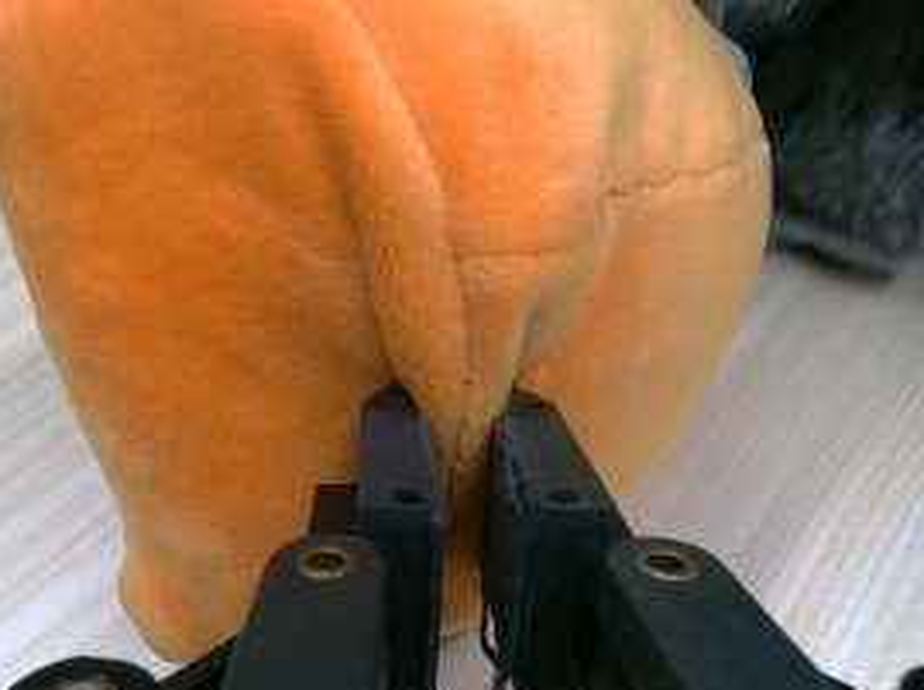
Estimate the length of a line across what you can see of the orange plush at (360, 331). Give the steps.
Actual span: about 11.5 cm
Edges: (42, 331), (733, 331)
Apparent span = 733 - 42 = 691 px
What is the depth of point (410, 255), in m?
0.09
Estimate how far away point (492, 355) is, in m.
0.10
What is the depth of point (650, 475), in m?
0.17
